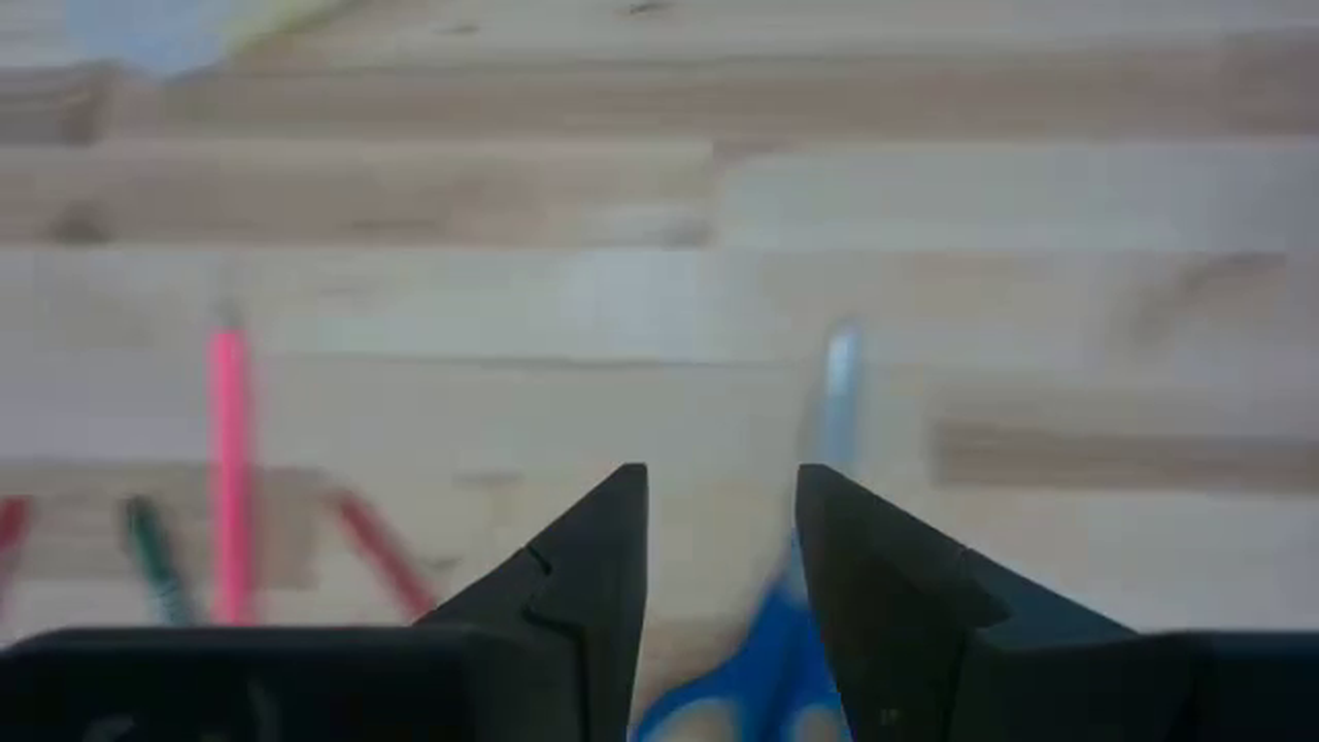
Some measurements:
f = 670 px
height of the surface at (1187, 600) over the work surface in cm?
0.0 centimetres

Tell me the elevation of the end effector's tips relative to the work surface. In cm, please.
13.9 centimetres

